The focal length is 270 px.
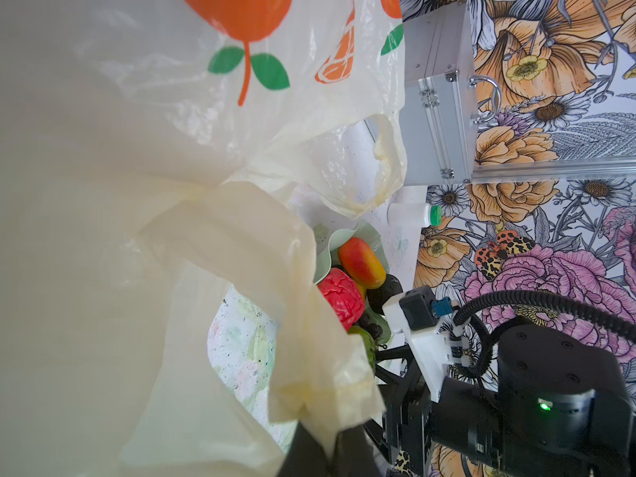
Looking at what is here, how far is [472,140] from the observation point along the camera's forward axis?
51.8 cm

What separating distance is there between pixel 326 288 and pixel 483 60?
1.862 feet

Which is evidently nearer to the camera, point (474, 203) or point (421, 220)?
point (421, 220)

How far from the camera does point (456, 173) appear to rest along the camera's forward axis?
52.4 cm

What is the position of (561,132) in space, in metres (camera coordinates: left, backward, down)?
(-0.611, -0.636, -0.250)

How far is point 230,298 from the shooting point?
27.7cm

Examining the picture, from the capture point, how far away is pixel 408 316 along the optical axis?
252mm

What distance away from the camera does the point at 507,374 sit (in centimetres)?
18.5

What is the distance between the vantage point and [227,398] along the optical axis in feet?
0.926

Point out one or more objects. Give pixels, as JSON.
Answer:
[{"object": "cream film", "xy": [132, 231]}]

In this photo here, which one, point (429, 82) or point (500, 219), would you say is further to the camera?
point (500, 219)

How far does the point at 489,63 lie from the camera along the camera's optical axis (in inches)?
20.86

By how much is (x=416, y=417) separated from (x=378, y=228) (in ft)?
1.222

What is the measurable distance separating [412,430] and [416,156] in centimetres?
43.2

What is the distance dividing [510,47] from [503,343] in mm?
564

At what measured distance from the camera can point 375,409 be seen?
77mm

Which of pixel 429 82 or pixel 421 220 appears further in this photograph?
pixel 421 220

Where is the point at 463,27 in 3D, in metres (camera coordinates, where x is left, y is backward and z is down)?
(-0.220, -0.383, -0.297)
